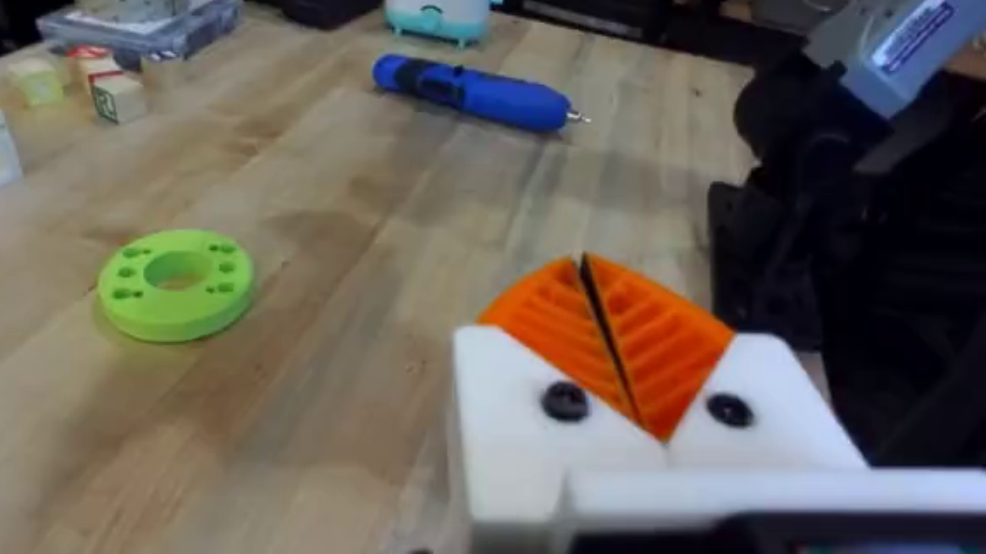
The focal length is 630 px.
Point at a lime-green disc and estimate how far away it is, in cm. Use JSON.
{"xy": [178, 275], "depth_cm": 40.2}
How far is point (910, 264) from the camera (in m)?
1.284
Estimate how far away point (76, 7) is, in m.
0.659
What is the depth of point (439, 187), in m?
0.530
